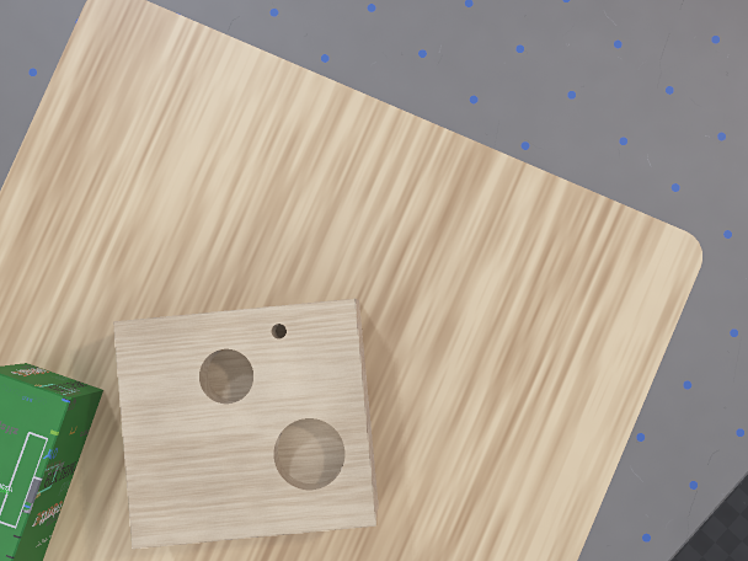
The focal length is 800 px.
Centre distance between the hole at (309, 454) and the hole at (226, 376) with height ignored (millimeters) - 57 mm
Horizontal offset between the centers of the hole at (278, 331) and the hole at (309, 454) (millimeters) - 63 mm
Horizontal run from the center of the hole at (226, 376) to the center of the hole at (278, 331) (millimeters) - 35 mm
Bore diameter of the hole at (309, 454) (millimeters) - 36 mm
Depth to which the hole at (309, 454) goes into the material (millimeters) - 15 mm
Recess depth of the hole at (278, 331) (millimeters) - 15 mm
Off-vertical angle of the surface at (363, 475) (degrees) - 90°
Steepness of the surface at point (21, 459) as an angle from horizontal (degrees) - 0°
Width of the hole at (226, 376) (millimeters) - 28 mm
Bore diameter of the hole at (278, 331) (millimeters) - 8 mm
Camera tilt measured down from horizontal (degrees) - 87°
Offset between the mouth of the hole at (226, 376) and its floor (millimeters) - 19 mm
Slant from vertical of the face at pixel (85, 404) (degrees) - 0°
